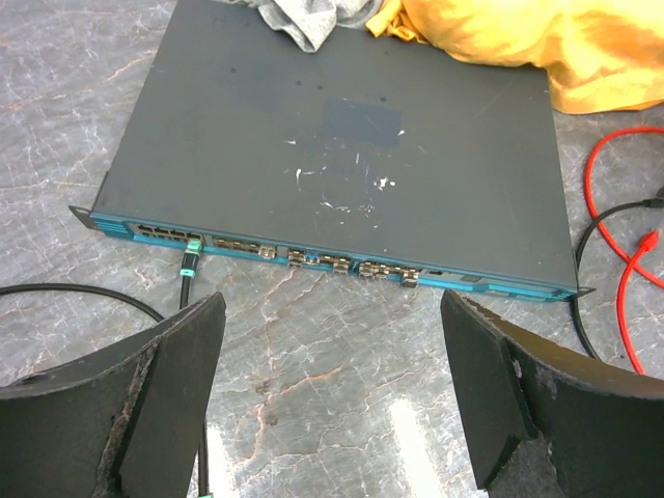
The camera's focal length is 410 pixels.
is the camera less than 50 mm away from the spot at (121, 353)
no
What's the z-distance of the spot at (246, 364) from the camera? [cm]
34.9 cm from the camera.
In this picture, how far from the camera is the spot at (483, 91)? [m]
About 0.459 m.
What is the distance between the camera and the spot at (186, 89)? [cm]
Close to 40.1 cm.
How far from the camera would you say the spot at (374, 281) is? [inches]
Its depth is about 15.6 in.
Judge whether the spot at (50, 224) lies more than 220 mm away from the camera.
yes
